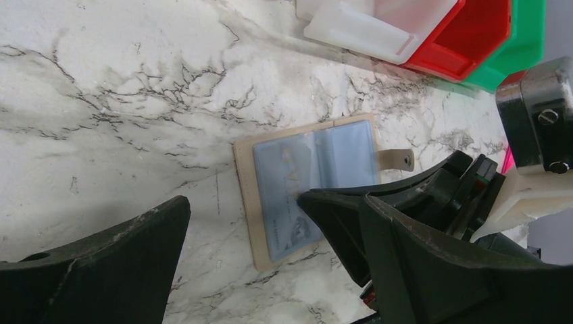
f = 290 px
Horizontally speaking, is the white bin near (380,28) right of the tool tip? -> yep
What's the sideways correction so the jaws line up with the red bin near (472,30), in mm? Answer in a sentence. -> The left-right offset of the red bin near (472,30) with respect to the end effector is 216 millimetres to the right.
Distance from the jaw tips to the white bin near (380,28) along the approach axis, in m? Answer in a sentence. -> In the pointing direction, the distance still to close between the jaws and the white bin near (380,28) is 0.154 metres.
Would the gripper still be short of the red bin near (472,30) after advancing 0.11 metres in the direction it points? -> yep
